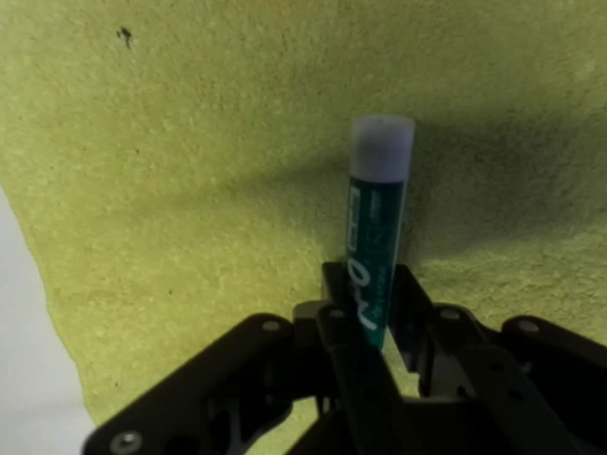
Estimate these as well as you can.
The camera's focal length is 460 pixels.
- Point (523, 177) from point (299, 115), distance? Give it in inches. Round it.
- 3 in.
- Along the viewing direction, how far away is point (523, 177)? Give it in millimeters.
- 170 mm.
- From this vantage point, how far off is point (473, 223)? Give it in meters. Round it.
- 0.18 m.
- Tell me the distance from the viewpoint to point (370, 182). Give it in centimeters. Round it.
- 14 cm.
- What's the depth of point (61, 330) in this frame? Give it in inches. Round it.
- 8 in.
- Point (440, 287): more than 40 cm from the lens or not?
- No.
